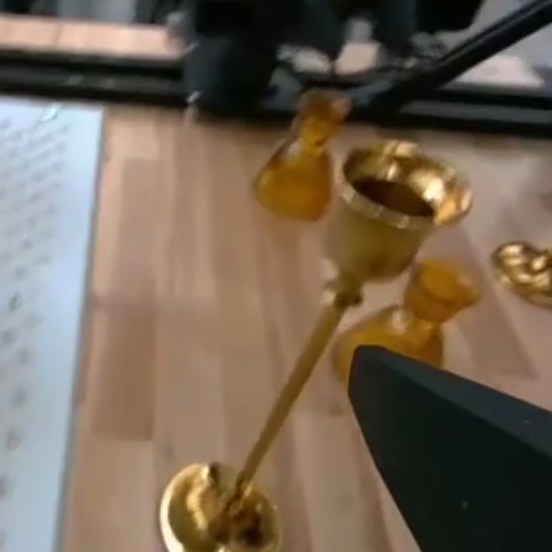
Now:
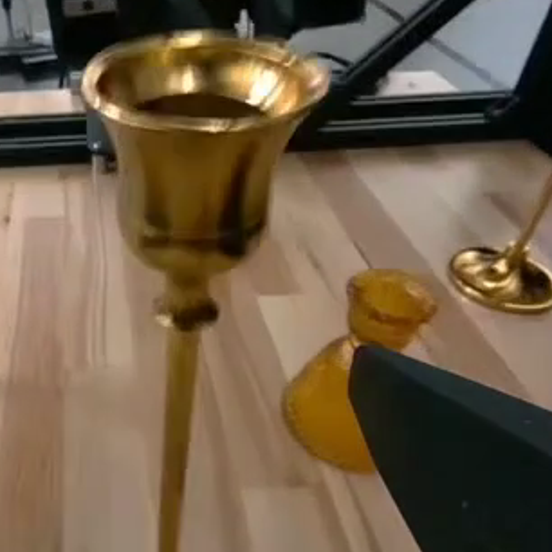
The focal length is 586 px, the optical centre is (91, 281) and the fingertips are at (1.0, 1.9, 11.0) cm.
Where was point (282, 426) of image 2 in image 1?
[330, 366]
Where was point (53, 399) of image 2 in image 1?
[148, 320]
